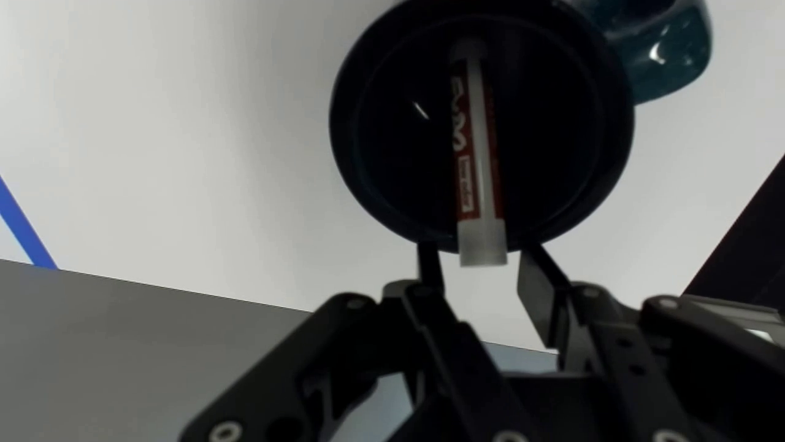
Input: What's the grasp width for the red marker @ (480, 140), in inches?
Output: 0.6
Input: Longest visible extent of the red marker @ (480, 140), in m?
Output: 0.089
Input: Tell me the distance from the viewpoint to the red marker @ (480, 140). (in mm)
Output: 171
